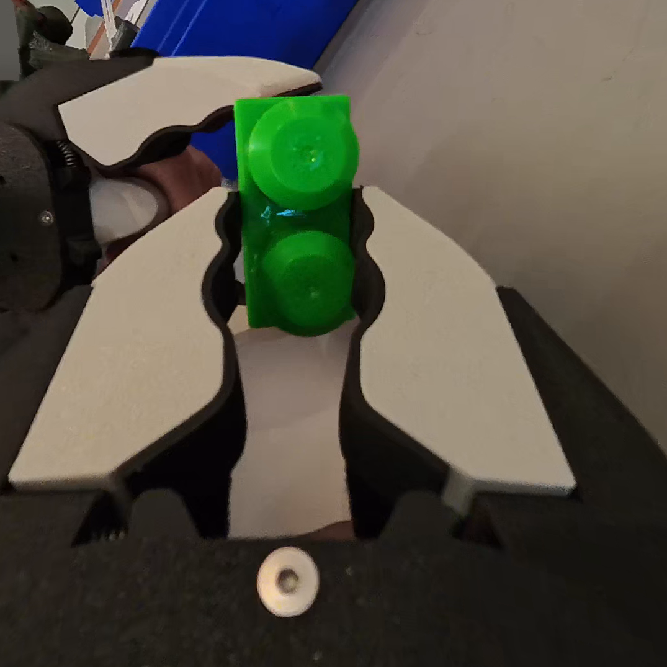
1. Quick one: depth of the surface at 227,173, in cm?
around 41.2 cm
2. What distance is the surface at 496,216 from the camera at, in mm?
around 216 mm
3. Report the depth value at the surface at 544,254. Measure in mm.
around 197 mm
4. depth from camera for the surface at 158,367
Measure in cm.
around 7.7 cm
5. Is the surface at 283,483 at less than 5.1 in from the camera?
no
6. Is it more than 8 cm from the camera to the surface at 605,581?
no
